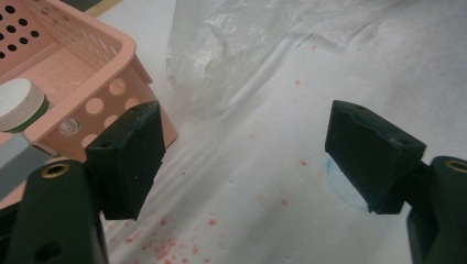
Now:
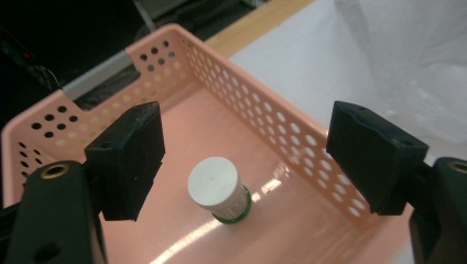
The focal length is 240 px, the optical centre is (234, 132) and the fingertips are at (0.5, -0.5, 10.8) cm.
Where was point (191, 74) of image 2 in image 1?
[46, 34]
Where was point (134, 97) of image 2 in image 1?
out of view
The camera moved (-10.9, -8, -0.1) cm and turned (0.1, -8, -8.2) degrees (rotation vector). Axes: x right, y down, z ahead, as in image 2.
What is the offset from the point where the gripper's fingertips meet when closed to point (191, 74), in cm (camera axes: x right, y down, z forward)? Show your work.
Same point in image 1: (46, 34)
Lens distortion: small
Without the rotation = (46, 34) rotated by (-0.1, 8, 8.2) degrees = (109, 22)
Disparity in x = 109 - 191 = -82 px
Pixels from centre = 109 - 234 = -125 px
Depth = (focal length * move right - pixels from centre * move ahead) / disparity = (240 * (-10.9) - (-125) * (-0.1)) / (-82) = (-2616 - 12.5) / (-82) = -2628.5 / (-82) = 32.1 cm
Right of the camera = (x - centre x) * depth / focal length = (191 - 234) * 32.1 / 240 = -5.8 cm
Down from the camera = (y - centre y) * depth / focal length = (74 - 132) * 32.1 / 240 = -7.8 cm
Offset = (right, down, depth) - fingertips = (-5.8, -7.8, 32.1) - (0.5, -0.5, 10.8) = (-6.3, -7.3, 21.3) cm
If I closed now, would that point be between the fingertips? no
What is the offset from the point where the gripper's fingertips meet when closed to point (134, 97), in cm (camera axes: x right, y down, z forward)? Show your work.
Same point in image 1: out of view, so can't triangulate
Depth by eye ~ 30.6 cm
Right of the camera = (x - centre x) * depth / focal length = (134 - 234) * 30.6 / 240 = -12.8 cm
Down from the camera = (y - centre y) * depth / focal length = (97 - 132) * 30.6 / 240 = -4.5 cm
Offset = (right, down, depth) - fingertips = (-12.8, -4.5, 30.6) - (0.5, -0.5, 10.8) = (-13.3, -4.0, 19.8) cm
If I closed now, would that point be between the fingertips? no
